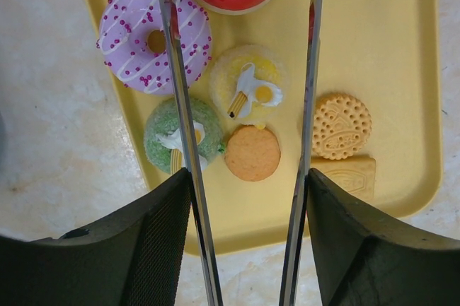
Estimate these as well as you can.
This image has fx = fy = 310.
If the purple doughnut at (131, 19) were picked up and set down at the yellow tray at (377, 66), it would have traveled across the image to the right.
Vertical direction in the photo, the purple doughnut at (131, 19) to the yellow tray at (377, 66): down.
